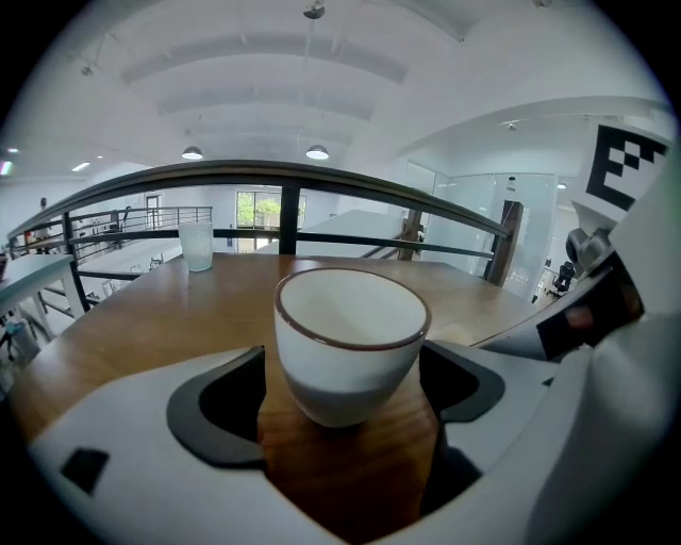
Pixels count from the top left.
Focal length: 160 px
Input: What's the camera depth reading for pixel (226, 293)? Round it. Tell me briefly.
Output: Pixel (226, 293) sits about 22 centimeters away.
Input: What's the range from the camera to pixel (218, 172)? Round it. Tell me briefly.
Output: Maybe 38 centimeters.
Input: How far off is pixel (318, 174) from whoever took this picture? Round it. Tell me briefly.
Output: It's 47 centimeters away.
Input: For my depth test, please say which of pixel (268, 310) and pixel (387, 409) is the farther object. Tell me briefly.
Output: Pixel (268, 310) is more distant.
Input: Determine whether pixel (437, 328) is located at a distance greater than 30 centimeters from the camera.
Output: no
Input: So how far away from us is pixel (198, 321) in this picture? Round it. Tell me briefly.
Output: It's about 15 centimeters away.
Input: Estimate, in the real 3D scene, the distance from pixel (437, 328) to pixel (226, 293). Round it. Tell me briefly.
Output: Straight line: 33 centimeters.
